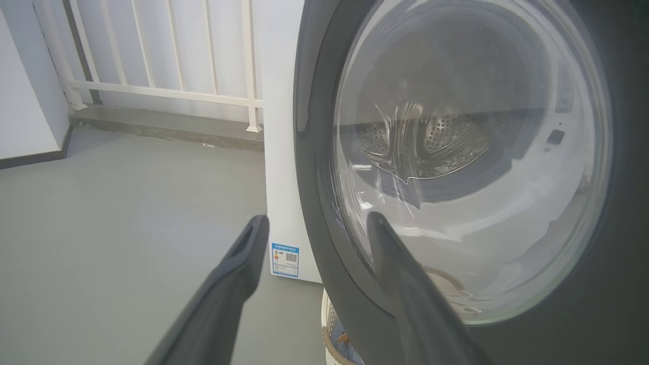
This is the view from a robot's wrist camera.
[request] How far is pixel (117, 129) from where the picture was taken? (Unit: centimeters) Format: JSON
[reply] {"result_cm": 118.4}
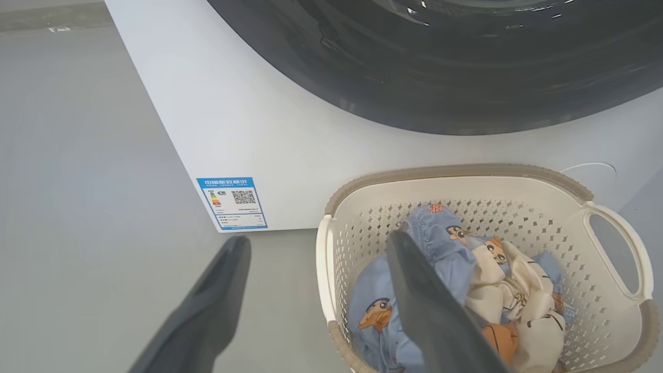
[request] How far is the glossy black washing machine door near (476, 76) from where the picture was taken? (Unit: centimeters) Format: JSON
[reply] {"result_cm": 26.8}
